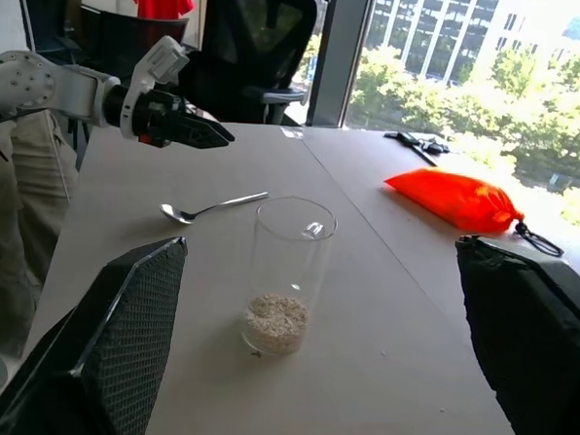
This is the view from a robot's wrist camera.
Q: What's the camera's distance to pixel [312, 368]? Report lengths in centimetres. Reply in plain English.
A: The range from the camera to pixel [312, 368] is 33.1 cm.
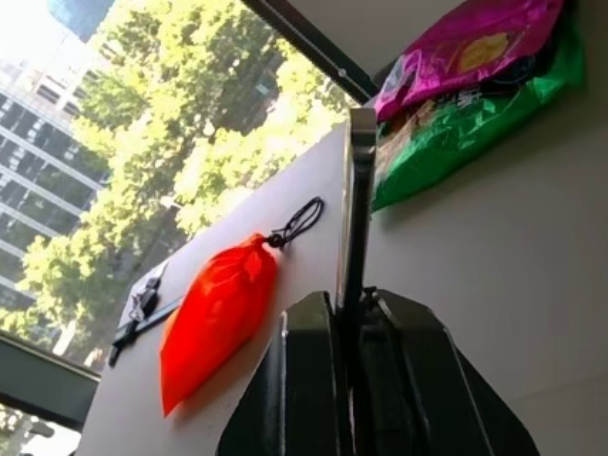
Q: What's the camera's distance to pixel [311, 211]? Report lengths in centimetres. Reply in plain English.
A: The range from the camera to pixel [311, 211] is 61.6 cm.
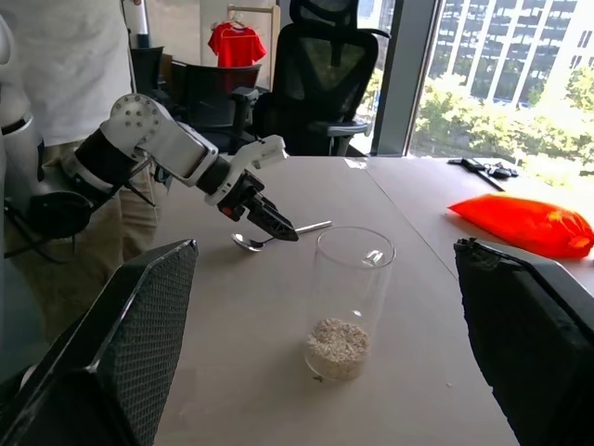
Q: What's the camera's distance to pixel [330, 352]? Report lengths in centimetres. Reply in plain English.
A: The range from the camera to pixel [330, 352] is 32.2 cm.
